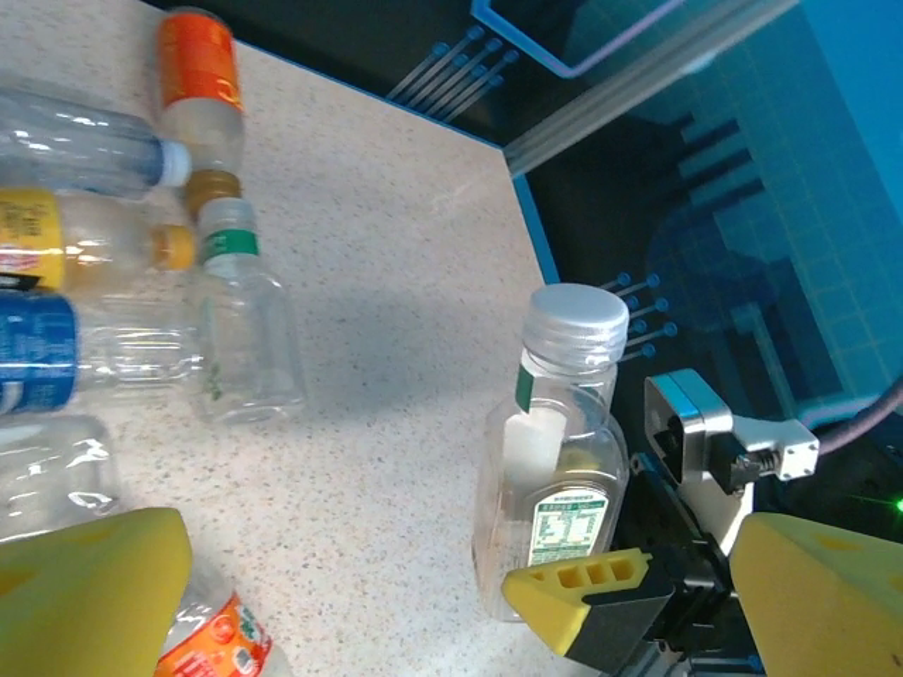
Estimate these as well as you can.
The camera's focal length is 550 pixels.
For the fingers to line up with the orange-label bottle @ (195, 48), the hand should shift 20.0 cm left.
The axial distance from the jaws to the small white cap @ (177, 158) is 32.5 cm.
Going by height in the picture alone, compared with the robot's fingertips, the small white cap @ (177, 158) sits higher.
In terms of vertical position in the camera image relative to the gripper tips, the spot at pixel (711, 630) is further down.
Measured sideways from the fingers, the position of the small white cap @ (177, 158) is 19.9 cm left.
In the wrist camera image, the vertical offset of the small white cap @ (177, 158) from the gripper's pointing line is 1.1 cm up.
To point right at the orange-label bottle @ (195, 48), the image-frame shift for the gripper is up.
